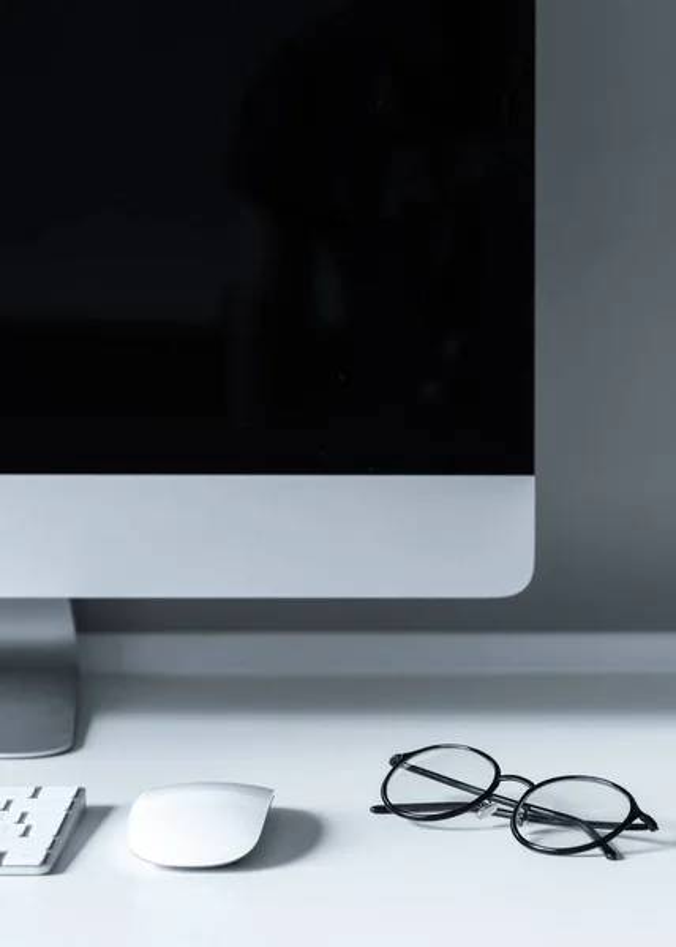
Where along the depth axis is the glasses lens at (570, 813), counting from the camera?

0.78 m.

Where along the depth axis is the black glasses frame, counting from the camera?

0.79 m.

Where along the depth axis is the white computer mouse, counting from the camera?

0.73 m.

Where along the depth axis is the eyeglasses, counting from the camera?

0.77 m.

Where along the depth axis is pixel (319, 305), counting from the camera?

0.86 m.

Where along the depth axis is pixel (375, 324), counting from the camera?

0.86 m.

